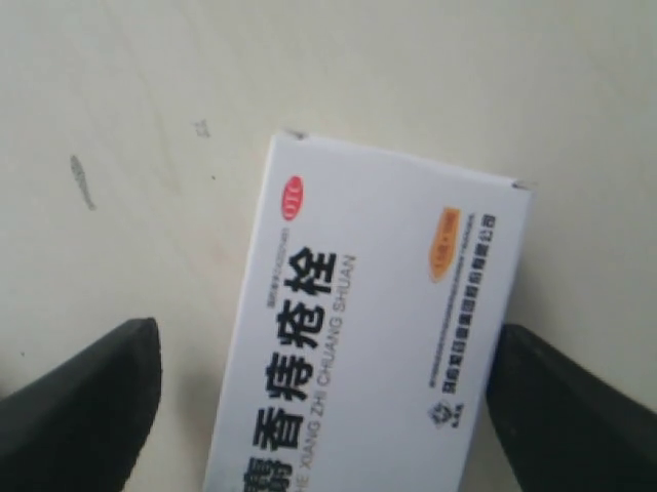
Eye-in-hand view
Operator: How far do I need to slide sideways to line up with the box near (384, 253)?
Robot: 0.4 inches right
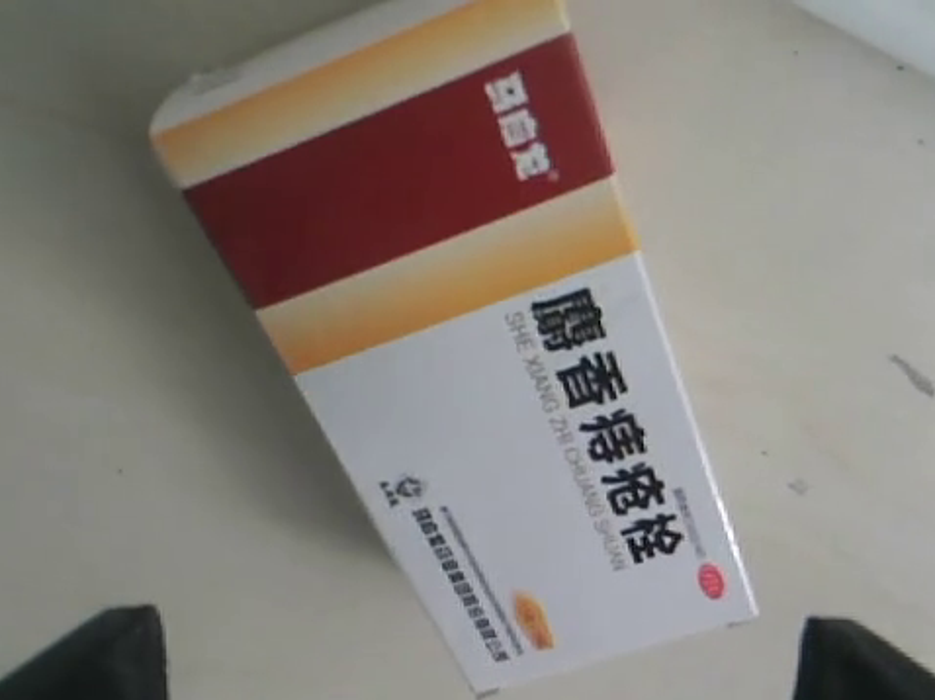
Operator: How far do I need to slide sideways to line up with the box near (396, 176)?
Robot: 0.5 inches left
